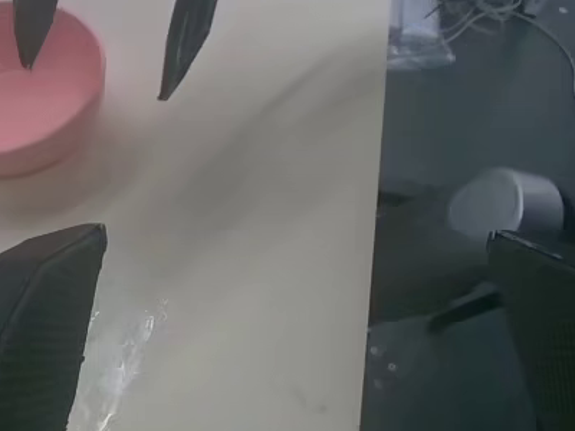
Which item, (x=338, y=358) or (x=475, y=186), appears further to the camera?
(x=475, y=186)

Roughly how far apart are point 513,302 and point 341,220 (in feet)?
0.868

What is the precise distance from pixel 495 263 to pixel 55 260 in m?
0.074

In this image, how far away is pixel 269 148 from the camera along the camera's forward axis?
15.09 inches

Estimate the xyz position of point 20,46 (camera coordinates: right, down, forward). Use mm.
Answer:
(-140, -89, 289)

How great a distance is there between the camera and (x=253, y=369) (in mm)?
299

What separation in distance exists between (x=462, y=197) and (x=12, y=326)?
41.0 centimetres

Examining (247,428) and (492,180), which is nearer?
(247,428)

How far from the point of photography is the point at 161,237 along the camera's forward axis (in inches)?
13.27

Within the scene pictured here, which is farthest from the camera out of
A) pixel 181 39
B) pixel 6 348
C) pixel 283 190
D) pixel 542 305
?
pixel 283 190

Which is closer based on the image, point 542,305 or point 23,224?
point 542,305

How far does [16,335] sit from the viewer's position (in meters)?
0.063

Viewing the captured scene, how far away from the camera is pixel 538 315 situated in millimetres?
87

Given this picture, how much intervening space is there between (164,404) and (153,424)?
0.036 ft

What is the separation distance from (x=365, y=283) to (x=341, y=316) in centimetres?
2.7

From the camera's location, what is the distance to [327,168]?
1.245 feet

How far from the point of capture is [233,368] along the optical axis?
0.299m

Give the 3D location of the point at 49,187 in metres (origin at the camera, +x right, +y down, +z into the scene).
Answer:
(-0.147, -0.017, 0.344)

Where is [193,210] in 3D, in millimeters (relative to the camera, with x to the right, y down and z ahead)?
(-58, -3, 350)

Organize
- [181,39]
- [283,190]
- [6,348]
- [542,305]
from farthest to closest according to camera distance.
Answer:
[283,190], [181,39], [542,305], [6,348]

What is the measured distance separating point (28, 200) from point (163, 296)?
4.13 inches

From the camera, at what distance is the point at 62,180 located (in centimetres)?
34.8

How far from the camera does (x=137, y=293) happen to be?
12.49 inches
